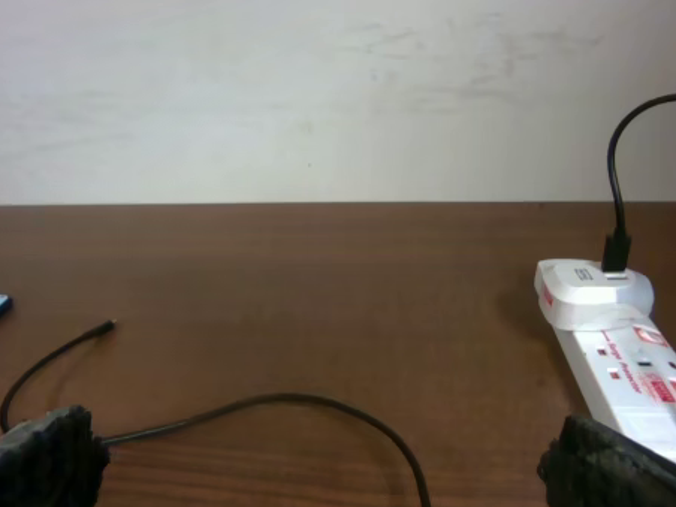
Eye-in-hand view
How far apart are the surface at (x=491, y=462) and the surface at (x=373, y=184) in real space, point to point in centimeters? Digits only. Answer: 40.1
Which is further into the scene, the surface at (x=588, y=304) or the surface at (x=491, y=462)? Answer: surface at (x=588, y=304)
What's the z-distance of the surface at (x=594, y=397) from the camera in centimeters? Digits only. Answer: 30.8
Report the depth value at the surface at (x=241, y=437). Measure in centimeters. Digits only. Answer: 30.7
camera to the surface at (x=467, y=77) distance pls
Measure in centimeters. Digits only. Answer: 55.5
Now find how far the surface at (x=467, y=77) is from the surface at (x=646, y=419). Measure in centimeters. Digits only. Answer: 40.7
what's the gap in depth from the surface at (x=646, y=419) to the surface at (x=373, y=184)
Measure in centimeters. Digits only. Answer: 34.6
